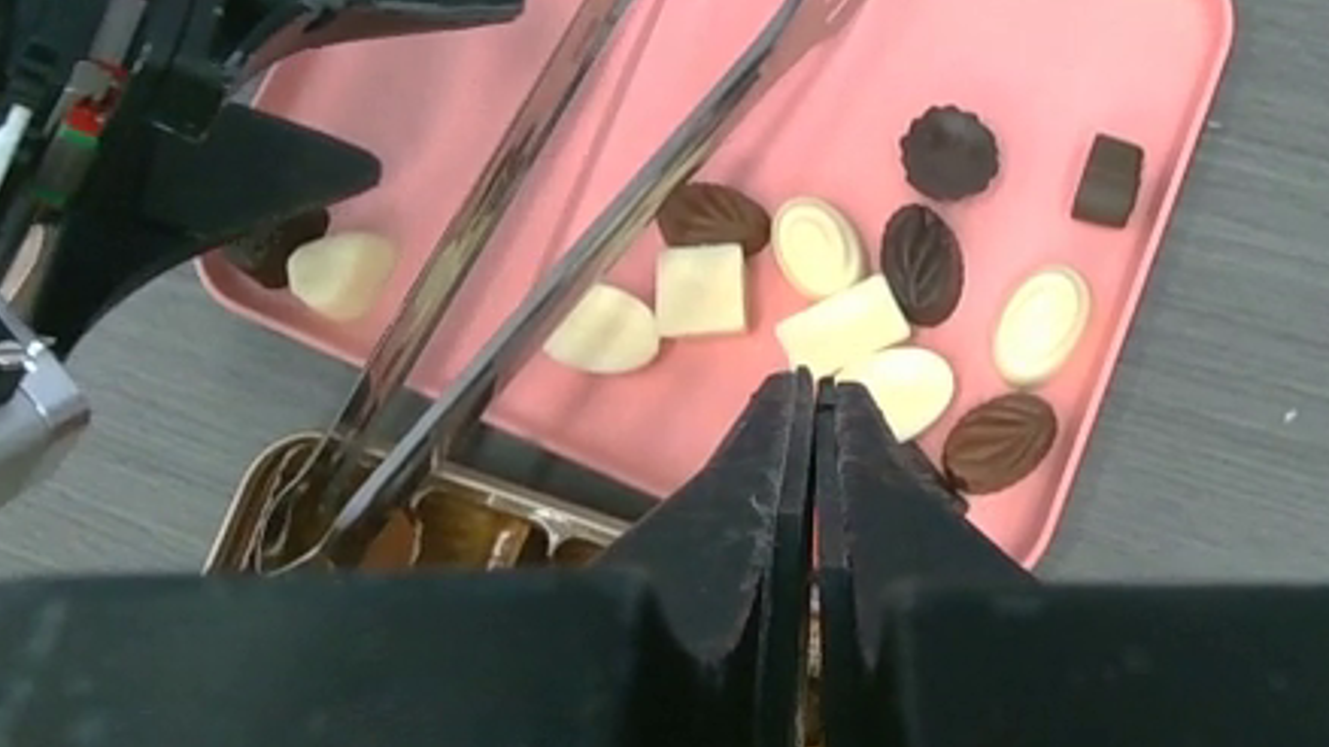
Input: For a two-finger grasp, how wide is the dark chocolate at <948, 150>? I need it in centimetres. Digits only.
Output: 2.8
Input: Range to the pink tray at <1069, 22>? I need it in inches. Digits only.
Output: 14.9
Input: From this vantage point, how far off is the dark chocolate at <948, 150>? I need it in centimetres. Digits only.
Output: 35.2
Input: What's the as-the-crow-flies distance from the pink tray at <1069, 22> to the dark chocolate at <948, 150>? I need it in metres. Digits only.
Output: 0.065
